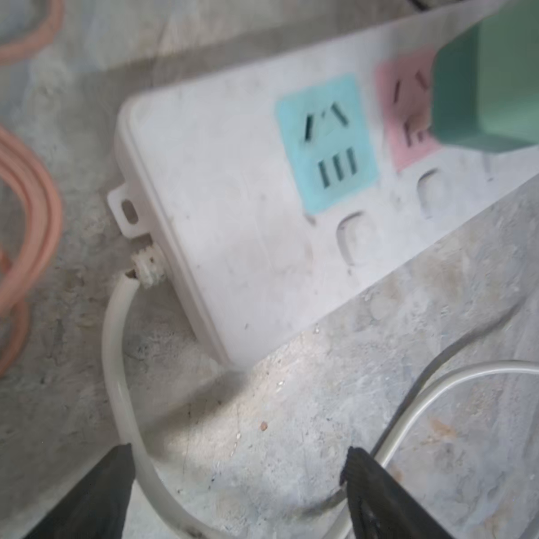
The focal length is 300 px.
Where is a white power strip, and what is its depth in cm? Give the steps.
Pixel: (282, 212)
Edges: (270, 58), (406, 261)
Size in pixels = √((406 - 270)² + (261 - 58)²) = 244 px
Physical size ≈ 8.1 cm
Distance = focal length × physical size / size in pixels = 300 × 8.1 / 244 = 10.0 cm
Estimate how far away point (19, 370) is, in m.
0.096
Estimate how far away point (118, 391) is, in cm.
10.1
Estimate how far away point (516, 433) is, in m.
0.218
